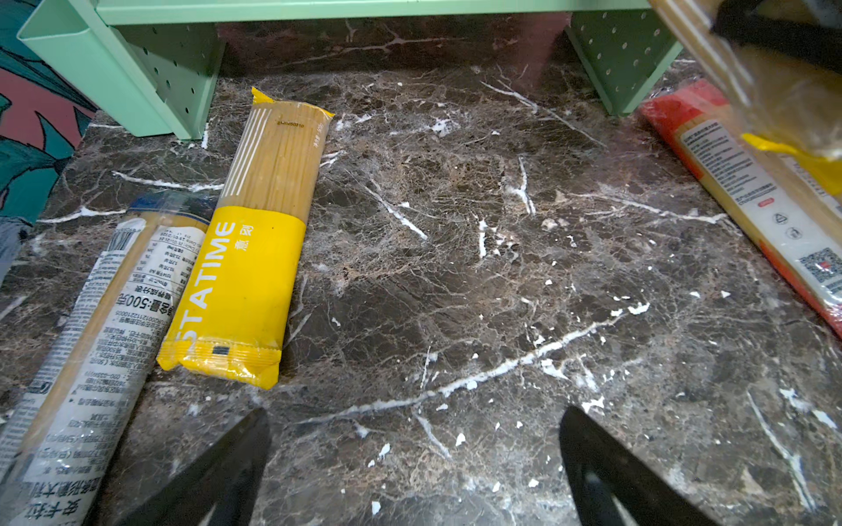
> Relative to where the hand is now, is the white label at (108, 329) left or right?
That's left.
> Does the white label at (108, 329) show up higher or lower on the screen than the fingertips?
The white label at (108, 329) is higher in the photo.
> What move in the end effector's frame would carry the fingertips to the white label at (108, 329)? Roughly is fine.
In the gripper's own frame, the offset from the fingertips to the white label at (108, 329) is 21 cm left, 5 cm down and 11 cm forward.
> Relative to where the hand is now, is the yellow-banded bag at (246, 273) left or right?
That's left.
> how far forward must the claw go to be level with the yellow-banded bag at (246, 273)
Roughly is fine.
The yellow-banded bag at (246, 273): 14 cm.
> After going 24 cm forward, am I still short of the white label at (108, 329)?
No
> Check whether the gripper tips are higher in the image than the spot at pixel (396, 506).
Yes.
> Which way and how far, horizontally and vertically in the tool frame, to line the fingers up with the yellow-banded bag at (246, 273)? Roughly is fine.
It's 13 cm left and 3 cm down in the gripper's frame.
